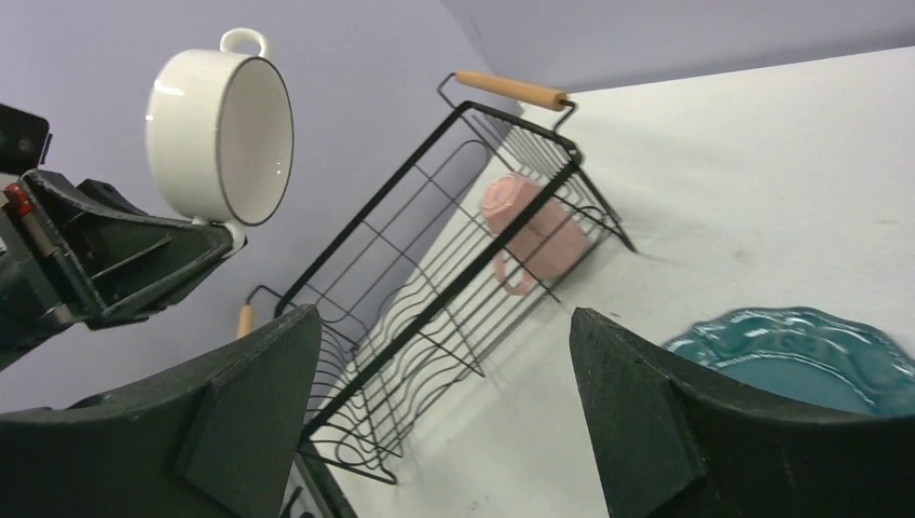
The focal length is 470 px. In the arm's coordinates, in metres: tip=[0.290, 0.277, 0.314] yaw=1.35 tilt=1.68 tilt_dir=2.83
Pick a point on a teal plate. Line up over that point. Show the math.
Teal plate: at (811, 356)
Going straight down, the gripper lands: below the picture
Gap right in the picture: about 0.101 m
Gap up in the picture: about 0.104 m
Picture right, in the arm's axes = (cos(yaw), sin(yaw)) = (cos(1.35), sin(1.35)) = (0.219, 0.976)
Picture up, in the arm's axes = (-sin(yaw), cos(yaw)) = (-0.976, 0.219)
Move = gap right * picture right + gap up * picture up = 0.101 * (0.219, 0.976) + 0.104 * (-0.976, 0.219) = (-0.079, 0.121) m
New position = tip + move = (0.290, 0.277) + (-0.079, 0.121) = (0.211, 0.398) m
Length of the move = sqrt((-0.079)^2 + 0.121^2) = 0.145 m
Lined up already (within 0.02 m)? 0.145 >= 0.02, so no
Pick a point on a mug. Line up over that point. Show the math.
Mug: at (220, 108)
Going straight down, the gripper lands: below the picture
Gap right in the picture: about -0.090 m
Gap up in the picture: about 0.143 m
Picture right, in the arm's axes = (cos(yaw), sin(yaw)) = (cos(1.35), sin(1.35)) = (0.219, 0.976)
Picture up, in the arm's axes = (-sin(yaw), cos(yaw)) = (-0.976, 0.219)
Move = gap right * picture right + gap up * picture up = -0.090 * (0.219, 0.976) + 0.143 * (-0.976, 0.219) = (-0.159, -0.057) m
New position = tip + move = (0.290, 0.277) + (-0.159, -0.057) = (0.131, 0.220) m
Length of the move = sqrt((-0.159)^2 + (-0.057)^2) = 0.169 m
Lined up already (within 0.02 m)? 0.169 >= 0.02, so no
